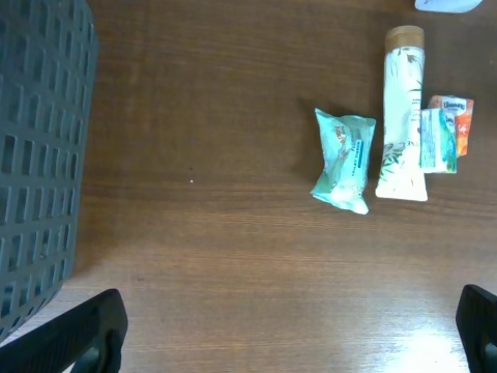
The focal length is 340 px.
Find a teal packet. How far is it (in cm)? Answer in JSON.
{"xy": [347, 131], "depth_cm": 38.9}
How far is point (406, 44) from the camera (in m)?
0.405
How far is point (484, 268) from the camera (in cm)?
46.0
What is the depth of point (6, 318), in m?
0.253
